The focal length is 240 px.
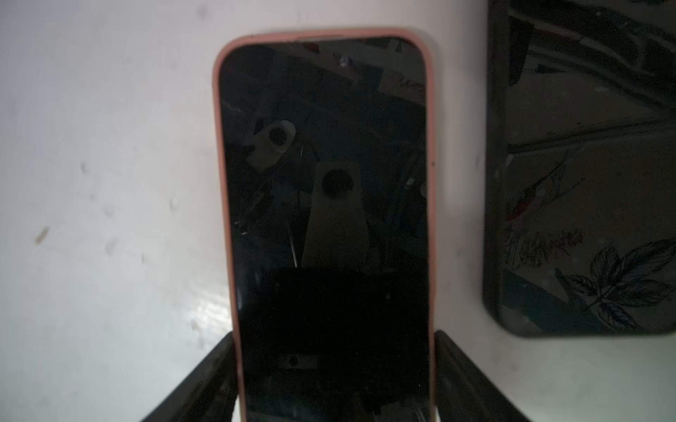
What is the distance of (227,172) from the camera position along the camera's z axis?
0.278 ft

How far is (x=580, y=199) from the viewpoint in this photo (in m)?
0.08

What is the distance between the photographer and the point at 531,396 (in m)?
0.10

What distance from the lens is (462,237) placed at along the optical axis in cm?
9.3

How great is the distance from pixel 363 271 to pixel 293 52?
75mm

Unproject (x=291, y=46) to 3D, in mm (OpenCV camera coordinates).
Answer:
(-16, -51, 81)

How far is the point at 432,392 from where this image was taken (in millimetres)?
87

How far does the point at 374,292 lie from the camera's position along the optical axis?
8.5 centimetres

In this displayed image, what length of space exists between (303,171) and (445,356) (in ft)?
0.25

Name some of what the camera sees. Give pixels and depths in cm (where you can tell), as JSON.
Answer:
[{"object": "salmon phone case", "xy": [225, 184], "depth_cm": 8.5}, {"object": "black-screened phone", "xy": [321, 183]}]

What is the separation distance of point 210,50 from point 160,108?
0.092ft

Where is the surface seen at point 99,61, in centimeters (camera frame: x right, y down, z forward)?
(-8.9, -5.2, 8.9)

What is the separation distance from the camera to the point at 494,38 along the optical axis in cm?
8.3

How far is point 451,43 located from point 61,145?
0.502 feet

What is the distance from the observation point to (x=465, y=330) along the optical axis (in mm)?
96
